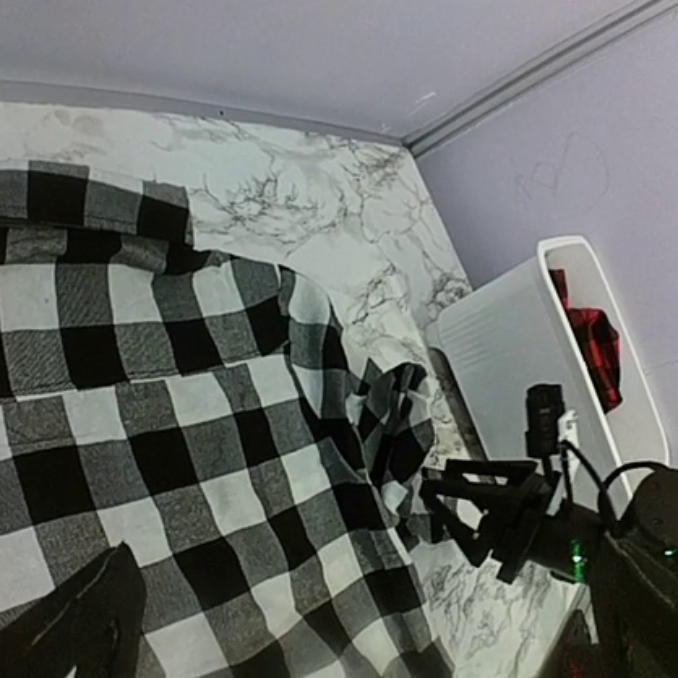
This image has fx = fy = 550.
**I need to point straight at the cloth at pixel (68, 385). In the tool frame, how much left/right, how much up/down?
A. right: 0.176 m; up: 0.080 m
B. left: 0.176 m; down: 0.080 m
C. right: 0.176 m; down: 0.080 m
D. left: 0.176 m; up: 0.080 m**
B

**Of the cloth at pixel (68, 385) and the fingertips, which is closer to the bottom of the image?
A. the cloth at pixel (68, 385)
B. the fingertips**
B

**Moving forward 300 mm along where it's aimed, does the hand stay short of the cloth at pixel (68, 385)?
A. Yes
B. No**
B

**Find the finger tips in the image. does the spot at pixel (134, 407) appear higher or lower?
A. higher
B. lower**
A

